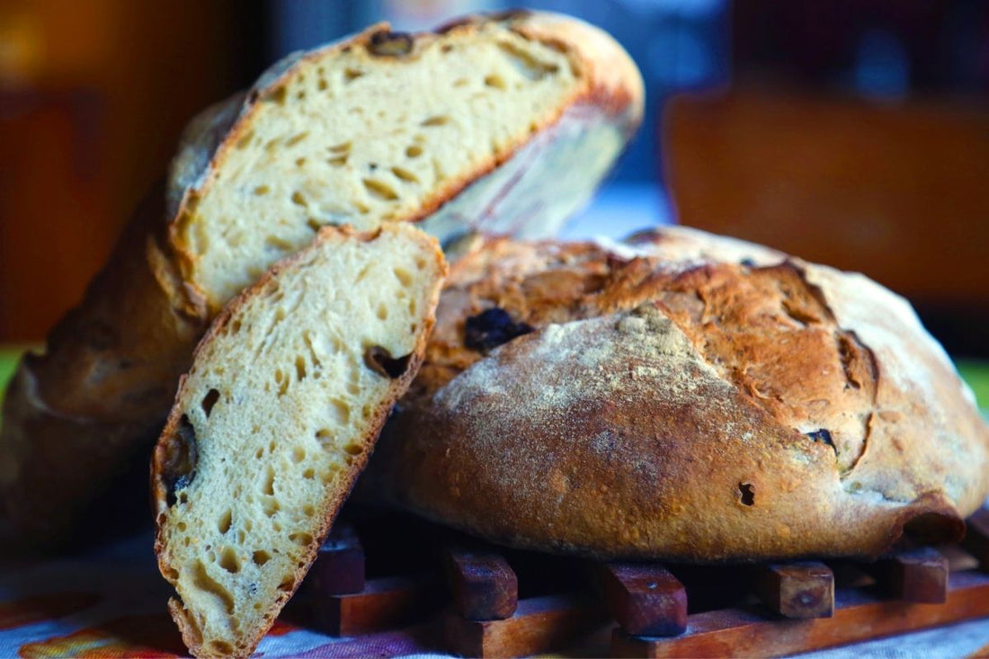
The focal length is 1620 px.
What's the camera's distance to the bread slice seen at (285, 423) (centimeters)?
49.1 centimetres

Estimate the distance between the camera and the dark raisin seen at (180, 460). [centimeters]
49.6 centimetres

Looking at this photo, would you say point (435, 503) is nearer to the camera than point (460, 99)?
yep

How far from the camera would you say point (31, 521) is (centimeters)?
58.4 centimetres

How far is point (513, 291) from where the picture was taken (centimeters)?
55.3 centimetres

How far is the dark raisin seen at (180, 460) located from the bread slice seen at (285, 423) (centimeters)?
3.5 centimetres

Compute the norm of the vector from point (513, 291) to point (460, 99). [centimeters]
7.7 centimetres

